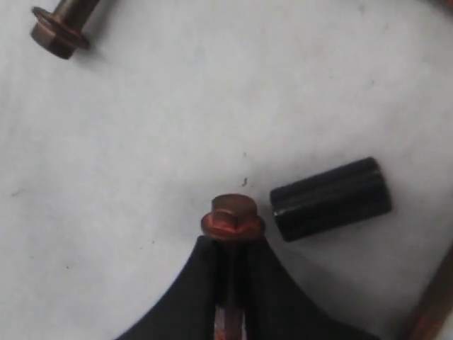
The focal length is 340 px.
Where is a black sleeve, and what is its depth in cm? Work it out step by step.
Position in the image: (332, 197)
Opposite edges: (275, 219), (385, 182)
Span in the image = sqrt((385 - 275)^2 + (219 - 182)^2) = 116 px
Physical span: about 3.4 cm
Depth = focal length * physical span / span in the image = 340 * 3.4 / 116 = 10.0 cm
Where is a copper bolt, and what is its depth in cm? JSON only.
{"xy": [232, 218], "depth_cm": 9.9}
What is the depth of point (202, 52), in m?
0.120
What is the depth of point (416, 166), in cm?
11.1
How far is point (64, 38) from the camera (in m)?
0.115
